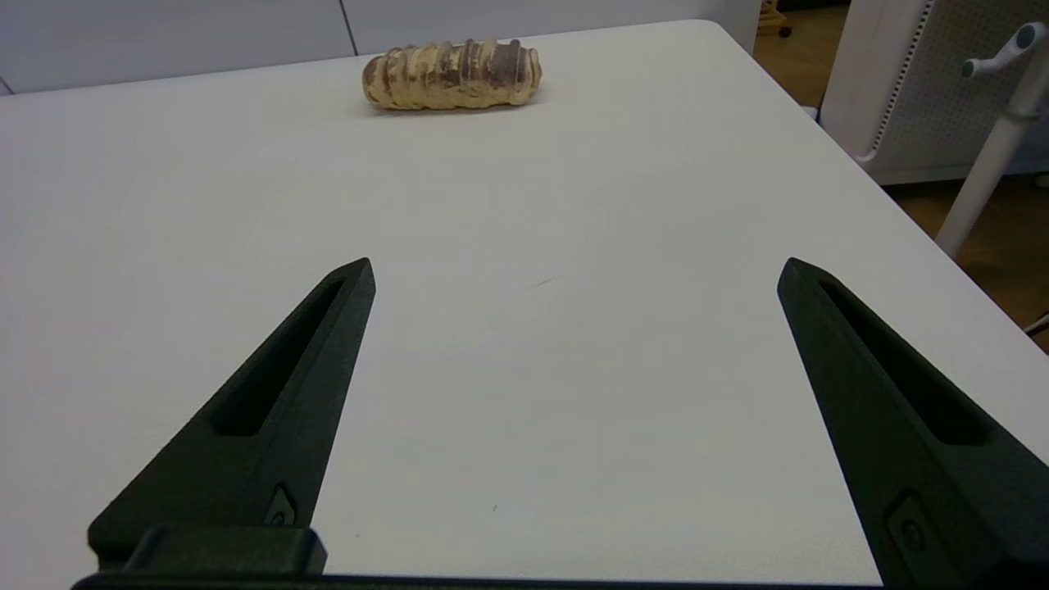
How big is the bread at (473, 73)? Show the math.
Actual span ≈ 15.7 cm
Edge pixels: (362, 75), (541, 73)
Span in pixels = sqrt((541 - 362)^2 + (75 - 73)^2) = 179 px
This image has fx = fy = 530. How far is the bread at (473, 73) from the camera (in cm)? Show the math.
Distance = focal length * actual span / span in pixels = 530 * 15.7 / 179 = 46.5 cm
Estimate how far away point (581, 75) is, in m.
0.511
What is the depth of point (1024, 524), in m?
0.066
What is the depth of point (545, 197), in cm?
35.7
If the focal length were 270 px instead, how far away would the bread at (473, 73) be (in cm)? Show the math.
Distance = focal length * actual span / span in pixels = 270 * 15.7 / 179 = 23.7 cm
